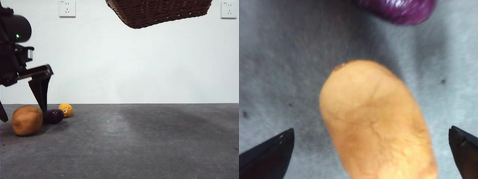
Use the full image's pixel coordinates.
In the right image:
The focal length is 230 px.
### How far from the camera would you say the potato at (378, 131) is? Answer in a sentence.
The z-distance from the camera to the potato at (378, 131) is 11.9 centimeters.

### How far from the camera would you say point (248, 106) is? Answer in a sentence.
The z-distance from the camera to point (248, 106) is 16.2 centimeters.

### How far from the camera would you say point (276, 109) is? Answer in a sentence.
The z-distance from the camera to point (276, 109) is 16.4 centimeters.

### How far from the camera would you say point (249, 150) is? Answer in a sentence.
The z-distance from the camera to point (249, 150) is 10.5 centimeters.

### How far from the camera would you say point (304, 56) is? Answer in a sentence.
The z-distance from the camera to point (304, 56) is 16.6 centimeters.

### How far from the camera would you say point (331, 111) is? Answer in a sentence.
The z-distance from the camera to point (331, 111) is 12.5 centimeters.

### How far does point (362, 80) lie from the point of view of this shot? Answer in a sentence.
The range from the camera to point (362, 80) is 12.3 centimeters.

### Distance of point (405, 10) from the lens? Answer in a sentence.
The z-distance from the camera to point (405, 10) is 14.7 centimeters.

